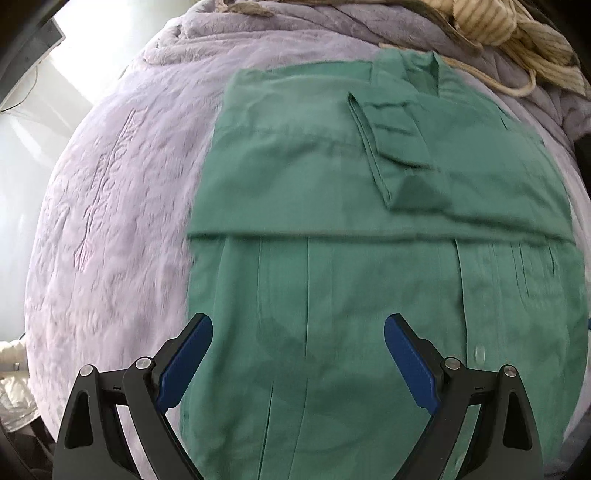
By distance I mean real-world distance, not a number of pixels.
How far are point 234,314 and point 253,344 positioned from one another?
26 mm

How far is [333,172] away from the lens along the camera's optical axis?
0.187 metres

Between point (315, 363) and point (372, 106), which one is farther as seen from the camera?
point (372, 106)

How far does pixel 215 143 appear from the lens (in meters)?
0.206

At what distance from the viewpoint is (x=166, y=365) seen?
7.1 centimetres

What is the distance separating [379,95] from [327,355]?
266 millimetres

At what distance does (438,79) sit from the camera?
22.1 cm

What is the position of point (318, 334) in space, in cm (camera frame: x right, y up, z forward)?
(1.6, -5.8, 15.1)

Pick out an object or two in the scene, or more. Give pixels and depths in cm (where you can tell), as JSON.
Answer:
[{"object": "lilac bedspread", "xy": [122, 206], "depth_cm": 20.2}, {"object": "large green shirt", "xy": [332, 258], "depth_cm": 16.8}, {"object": "beige striped cloth", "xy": [509, 33]}]

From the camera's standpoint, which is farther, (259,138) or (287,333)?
(259,138)

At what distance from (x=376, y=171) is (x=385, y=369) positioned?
161 mm

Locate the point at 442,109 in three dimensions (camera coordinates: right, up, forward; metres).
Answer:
(0.183, 0.176, 0.204)

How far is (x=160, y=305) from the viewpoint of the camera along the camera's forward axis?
0.561 ft

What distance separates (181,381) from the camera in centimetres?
7.6

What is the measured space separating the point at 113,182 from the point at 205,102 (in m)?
0.156

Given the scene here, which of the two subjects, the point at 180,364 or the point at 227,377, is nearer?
the point at 180,364

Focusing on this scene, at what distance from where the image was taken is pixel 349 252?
169 mm

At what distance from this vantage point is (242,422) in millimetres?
136
